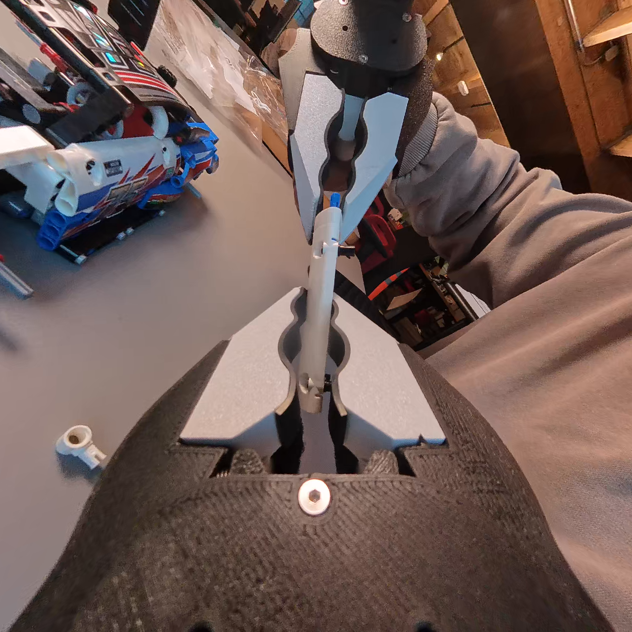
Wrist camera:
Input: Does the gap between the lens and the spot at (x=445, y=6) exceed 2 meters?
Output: yes
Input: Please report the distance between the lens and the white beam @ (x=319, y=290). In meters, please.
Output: Close to 0.122 meters.
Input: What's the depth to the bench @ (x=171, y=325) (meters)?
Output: About 0.154 meters.
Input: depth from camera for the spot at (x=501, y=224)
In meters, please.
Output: Estimated at 0.338 meters.
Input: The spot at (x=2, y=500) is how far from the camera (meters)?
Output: Looks like 0.078 meters.
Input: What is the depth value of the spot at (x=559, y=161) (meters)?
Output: The depth is 3.414 meters.
